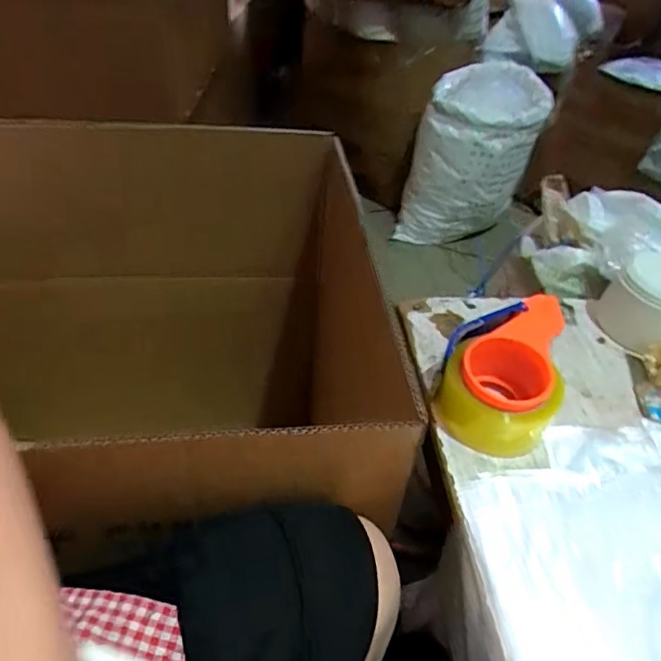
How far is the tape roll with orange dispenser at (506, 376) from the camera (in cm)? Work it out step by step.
Opposite edges: (524, 298), (523, 455)
Actual span: about 14.8 cm
Span in the image = sqrt((524 - 523)^2 + (455 - 298)^2) = 157 px
Focal length: about 550 px
Depth = focal length * actual span / span in the image = 550 * 14.8 / 157 = 51.8 cm
